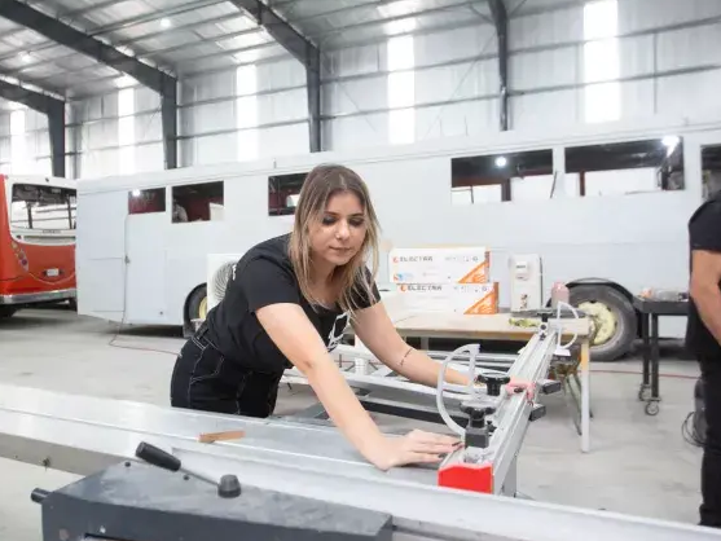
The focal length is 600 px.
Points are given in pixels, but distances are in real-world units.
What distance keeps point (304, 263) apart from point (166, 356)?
525cm

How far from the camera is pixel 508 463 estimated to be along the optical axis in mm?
1218

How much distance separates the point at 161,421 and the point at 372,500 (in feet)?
1.93

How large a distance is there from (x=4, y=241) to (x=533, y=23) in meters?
11.2

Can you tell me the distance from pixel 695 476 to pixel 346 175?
2546mm

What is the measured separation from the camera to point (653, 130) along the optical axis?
18.5 ft

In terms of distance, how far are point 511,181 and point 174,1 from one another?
8.93 meters

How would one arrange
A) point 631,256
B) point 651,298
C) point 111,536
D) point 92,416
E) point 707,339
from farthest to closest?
point 631,256, point 651,298, point 707,339, point 92,416, point 111,536

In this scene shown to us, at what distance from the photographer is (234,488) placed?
2.97 ft

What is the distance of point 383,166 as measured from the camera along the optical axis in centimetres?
637

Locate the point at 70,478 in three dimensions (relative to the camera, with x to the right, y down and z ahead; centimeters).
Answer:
(-146, 105, 283)

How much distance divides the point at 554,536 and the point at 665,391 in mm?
4392

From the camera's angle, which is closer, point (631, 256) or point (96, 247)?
point (631, 256)

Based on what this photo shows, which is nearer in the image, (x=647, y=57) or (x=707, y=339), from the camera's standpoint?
(x=707, y=339)

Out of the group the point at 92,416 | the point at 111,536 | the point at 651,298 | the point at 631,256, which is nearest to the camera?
the point at 111,536

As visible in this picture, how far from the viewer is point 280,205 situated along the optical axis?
684 cm

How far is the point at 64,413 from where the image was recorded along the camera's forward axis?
1327 millimetres

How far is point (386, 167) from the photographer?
6.36 meters

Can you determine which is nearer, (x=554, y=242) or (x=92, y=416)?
(x=92, y=416)

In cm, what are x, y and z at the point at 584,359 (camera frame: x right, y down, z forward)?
(116, 47, 338)

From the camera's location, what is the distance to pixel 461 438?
120cm

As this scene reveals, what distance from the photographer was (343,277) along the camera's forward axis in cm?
161

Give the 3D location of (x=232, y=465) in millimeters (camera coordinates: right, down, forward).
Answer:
(-234, 351, 1056)
